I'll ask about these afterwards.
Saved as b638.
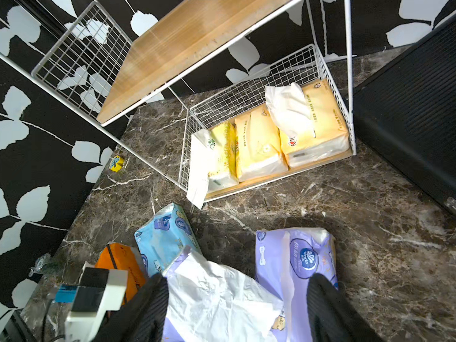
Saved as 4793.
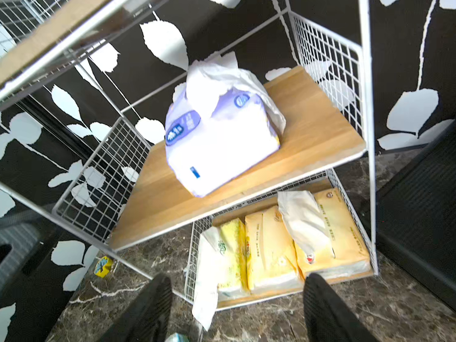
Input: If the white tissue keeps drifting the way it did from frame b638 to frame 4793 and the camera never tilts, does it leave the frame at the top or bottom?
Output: Bottom.
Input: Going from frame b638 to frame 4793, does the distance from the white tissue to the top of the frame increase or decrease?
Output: Increase.
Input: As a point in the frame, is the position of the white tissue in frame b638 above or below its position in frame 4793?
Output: Above.
